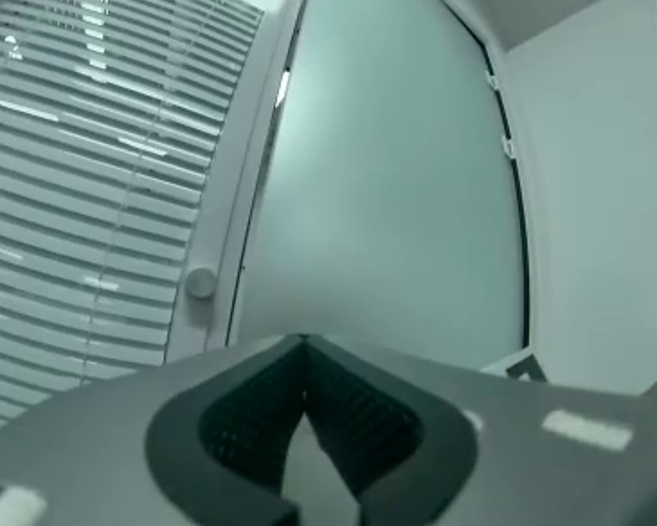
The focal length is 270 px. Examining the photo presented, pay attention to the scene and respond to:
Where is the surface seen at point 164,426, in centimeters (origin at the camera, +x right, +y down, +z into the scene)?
(-3.5, 3.8, 5.2)

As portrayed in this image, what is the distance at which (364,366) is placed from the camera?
0.290 ft

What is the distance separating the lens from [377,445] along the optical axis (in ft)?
0.26

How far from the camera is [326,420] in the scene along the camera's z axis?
0.10 m

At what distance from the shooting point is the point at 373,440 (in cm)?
8.1

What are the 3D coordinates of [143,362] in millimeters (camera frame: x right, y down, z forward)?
(-166, 99, 219)

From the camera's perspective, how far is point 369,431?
0.267ft

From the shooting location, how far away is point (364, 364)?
90 mm

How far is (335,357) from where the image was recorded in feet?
0.32

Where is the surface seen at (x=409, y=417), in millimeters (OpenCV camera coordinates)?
(20, 39, 66)

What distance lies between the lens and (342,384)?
0.09 meters

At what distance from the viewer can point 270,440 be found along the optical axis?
0.09 meters
